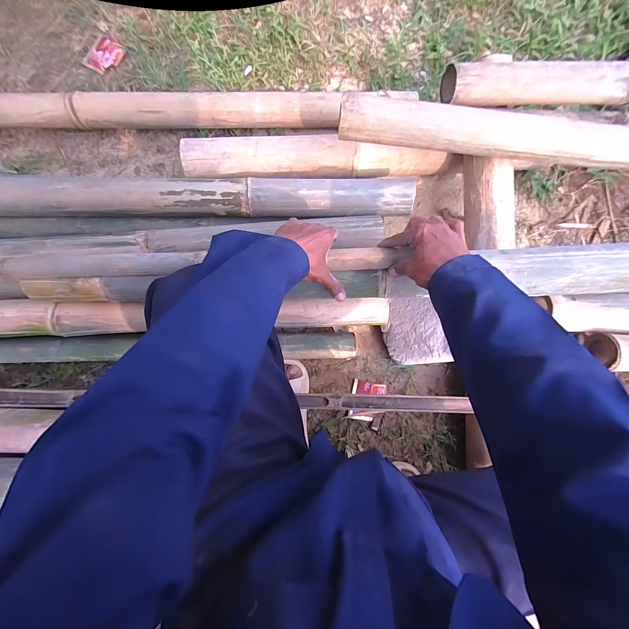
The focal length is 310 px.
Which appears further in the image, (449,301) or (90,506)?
(449,301)

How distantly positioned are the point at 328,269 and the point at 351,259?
0.038 m

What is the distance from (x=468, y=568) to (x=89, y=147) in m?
1.058

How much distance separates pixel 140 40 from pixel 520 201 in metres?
0.986

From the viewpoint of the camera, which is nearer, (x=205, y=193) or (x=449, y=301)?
(x=449, y=301)

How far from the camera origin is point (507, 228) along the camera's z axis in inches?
23.57

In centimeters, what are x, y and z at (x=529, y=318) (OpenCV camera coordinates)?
(21.5, 0.4, 30.6)

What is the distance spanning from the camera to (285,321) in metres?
0.585

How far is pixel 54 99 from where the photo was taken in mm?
639

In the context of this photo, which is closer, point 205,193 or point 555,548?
point 555,548

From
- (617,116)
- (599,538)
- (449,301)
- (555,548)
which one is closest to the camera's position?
(599,538)

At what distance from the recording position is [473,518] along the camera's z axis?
42.4cm

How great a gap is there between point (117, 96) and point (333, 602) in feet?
2.862

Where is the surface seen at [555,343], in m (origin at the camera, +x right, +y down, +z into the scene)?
(0.223, 0.027, 0.283)

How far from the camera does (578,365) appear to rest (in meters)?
0.264

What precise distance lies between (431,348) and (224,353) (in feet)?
1.403

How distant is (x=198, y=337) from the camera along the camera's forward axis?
260 millimetres

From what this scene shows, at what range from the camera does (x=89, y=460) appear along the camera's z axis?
16.7 centimetres

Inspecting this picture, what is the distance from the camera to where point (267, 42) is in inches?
28.52

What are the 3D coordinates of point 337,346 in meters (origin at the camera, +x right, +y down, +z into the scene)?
(0.048, 0.068, 0.645)

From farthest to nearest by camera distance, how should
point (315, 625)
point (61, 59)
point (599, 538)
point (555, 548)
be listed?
point (61, 59) → point (555, 548) → point (599, 538) → point (315, 625)

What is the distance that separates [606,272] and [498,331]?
299 millimetres

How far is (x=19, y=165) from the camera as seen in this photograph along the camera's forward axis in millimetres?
690
